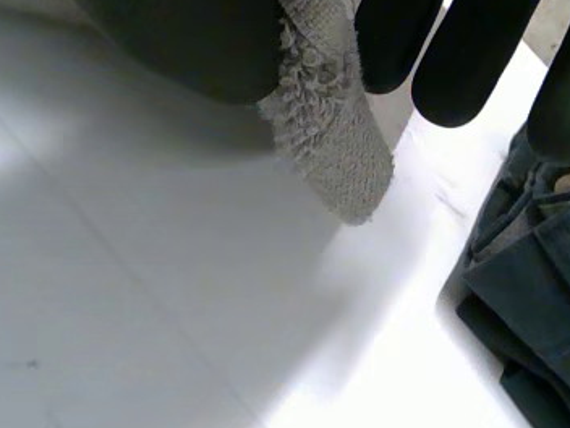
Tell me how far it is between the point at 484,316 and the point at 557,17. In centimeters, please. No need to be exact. 46 cm
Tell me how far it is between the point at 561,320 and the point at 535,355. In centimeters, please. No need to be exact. 3 cm
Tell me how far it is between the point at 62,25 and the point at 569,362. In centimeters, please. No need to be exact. 19 cm
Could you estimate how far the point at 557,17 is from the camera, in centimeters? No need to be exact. 58 cm
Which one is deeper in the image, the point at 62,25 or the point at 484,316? the point at 484,316
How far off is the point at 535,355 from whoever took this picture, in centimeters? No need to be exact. 22 cm
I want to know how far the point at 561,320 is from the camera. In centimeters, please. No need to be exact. 20 cm
